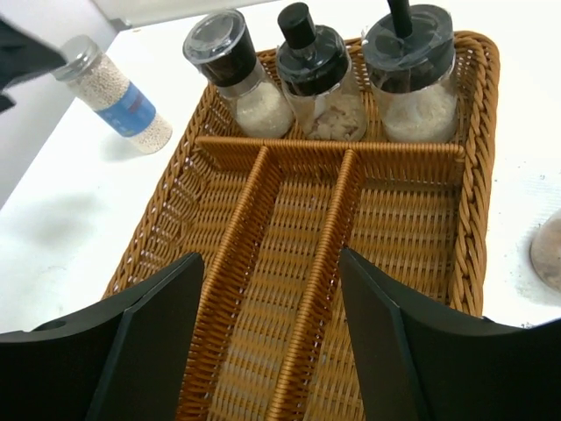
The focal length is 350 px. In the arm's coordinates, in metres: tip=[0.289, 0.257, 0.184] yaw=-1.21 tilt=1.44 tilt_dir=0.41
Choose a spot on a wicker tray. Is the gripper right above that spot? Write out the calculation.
Wicker tray: pixel (269, 210)
Where the gripper would land: (349, 333)
Error right in the image ~ -0.063 m
Error up in the image ~ 0.122 m
Image right, in the arm's axes = (cos(yaw), sin(yaw)) = (cos(-1.21), sin(-1.21)) = (0.353, -0.936)
Image up, in the arm's axes = (-sin(yaw), cos(yaw)) = (0.936, 0.353)
Move = error right * image right + error up * image up = -0.063 * (0.353, -0.936) + 0.122 * (0.936, 0.353) = (0.092, 0.102) m
Target = tip + move = (0.289, 0.257) + (0.092, 0.102) = (0.381, 0.359) m
Distance to move = sqrt(0.092**2 + 0.102**2) = 0.137 m
Lined up (within 0.02 m)? 0.137 >= 0.02, so no
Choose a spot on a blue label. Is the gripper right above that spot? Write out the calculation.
Blue label: pixel (131, 114)
Where the gripper would land: (349, 333)
Error right in the image ~ -0.225 m
Error up in the image ~ 0.270 m
Image right, in the arm's axes = (cos(yaw), sin(yaw)) = (cos(-1.21), sin(-1.21)) = (0.353, -0.936)
Image up, in the arm's axes = (-sin(yaw), cos(yaw)) = (0.936, 0.353)
Move = error right * image right + error up * image up = -0.225 * (0.353, -0.936) + 0.270 * (0.936, 0.353) = (0.173, 0.306) m
Target = tip + move = (0.289, 0.257) + (0.173, 0.306) = (0.462, 0.563) m
Distance to move = sqrt(0.173**2 + 0.306**2) = 0.352 m
Lined up (within 0.02 m)? 0.352 >= 0.02, so no
